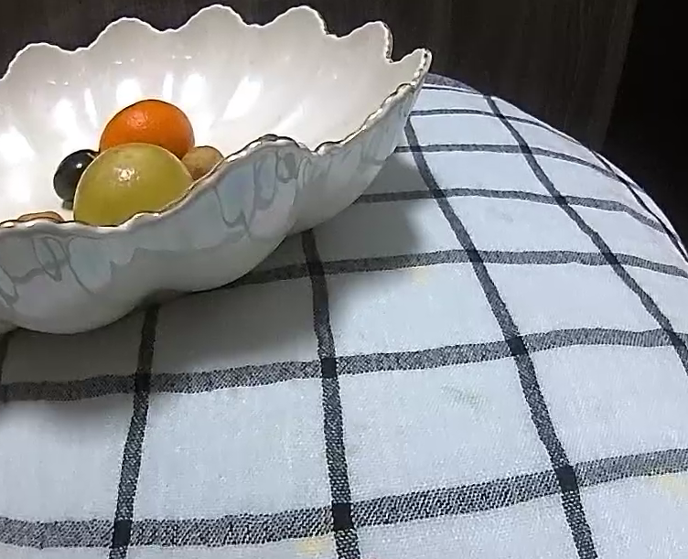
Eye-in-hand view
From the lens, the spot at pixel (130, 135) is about 231 mm away.
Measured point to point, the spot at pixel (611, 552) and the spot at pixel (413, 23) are 623 mm apart.
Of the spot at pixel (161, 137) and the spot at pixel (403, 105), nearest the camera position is the spot at pixel (403, 105).
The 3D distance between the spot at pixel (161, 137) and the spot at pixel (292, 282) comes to 93 mm.
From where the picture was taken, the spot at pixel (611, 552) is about 116 mm away.
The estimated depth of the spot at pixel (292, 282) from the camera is 207 mm.
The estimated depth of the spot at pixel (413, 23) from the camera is 616 mm.
